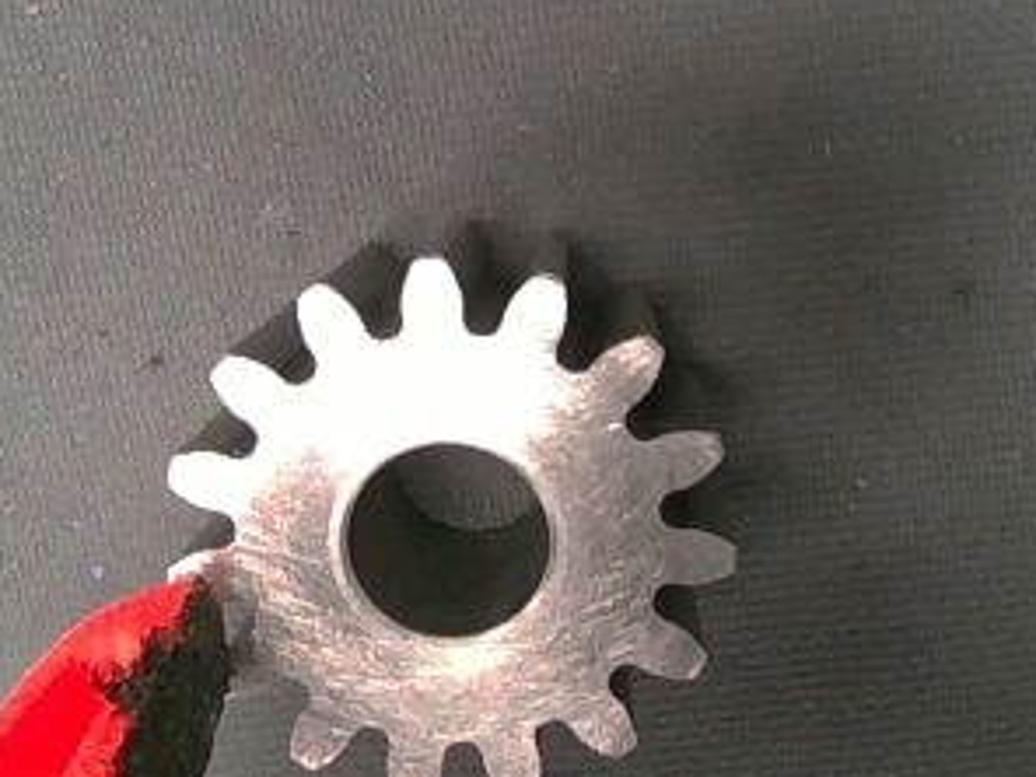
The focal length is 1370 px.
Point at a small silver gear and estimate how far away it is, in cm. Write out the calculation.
Pixel: (439, 383)
Edges: (306, 296), (610, 753)
Size in pixels = √((610 - 306)² + (753 - 296)²) = 549 px
True size ≈ 3.9 cm
Depth = focal length · true size / size in pixels = 1370 · 3.9 / 549 = 9.7 cm
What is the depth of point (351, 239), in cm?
11.8
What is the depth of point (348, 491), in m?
0.094
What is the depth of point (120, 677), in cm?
8.3
